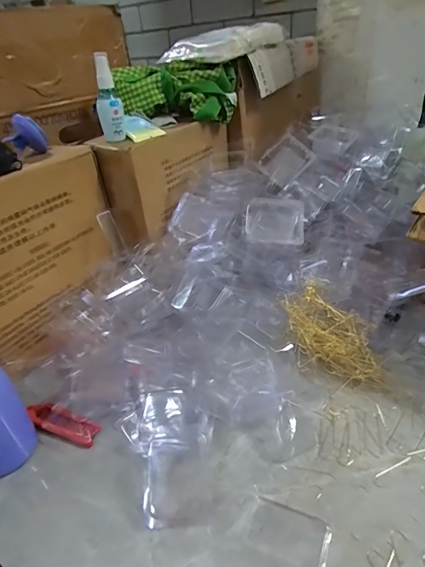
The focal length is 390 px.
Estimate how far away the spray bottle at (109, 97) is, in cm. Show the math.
Edge pixels: (100, 52), (115, 142)
True size ≈ 13.7 cm
Size in the image = √((115 - 100)² + (142 - 52)²) = 91 px
Distance = focal length × true size / size in the image = 390 × 13.7 / 91 = 58.7 cm
